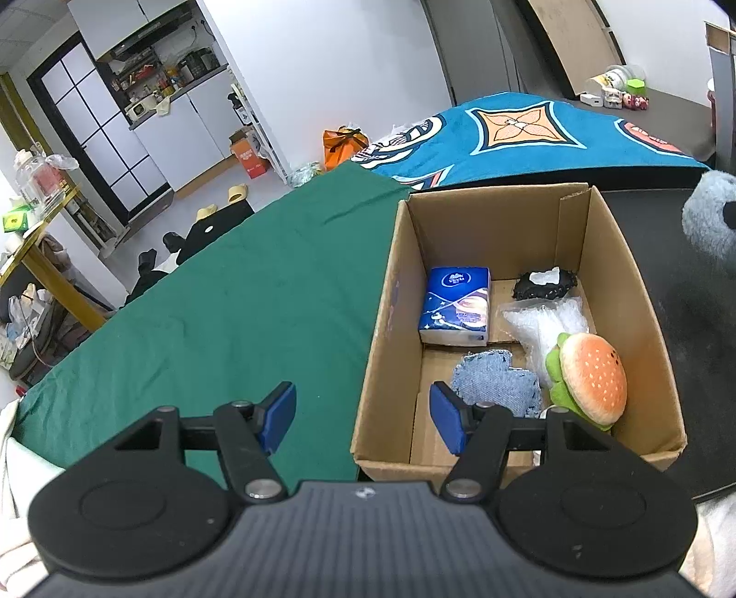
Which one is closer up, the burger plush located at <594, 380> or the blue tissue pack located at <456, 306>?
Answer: The burger plush.
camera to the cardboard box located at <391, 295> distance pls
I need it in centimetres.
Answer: Approx. 19.9 cm.
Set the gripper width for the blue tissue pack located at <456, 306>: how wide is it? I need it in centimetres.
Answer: Approx. 5.2 cm.
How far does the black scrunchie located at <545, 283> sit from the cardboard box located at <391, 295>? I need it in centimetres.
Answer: Approx. 13.0 cm.
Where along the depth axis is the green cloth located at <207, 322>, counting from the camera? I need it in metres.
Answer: Approx. 0.435 m.
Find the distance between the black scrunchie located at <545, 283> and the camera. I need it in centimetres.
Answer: Approx. 23.7 cm.
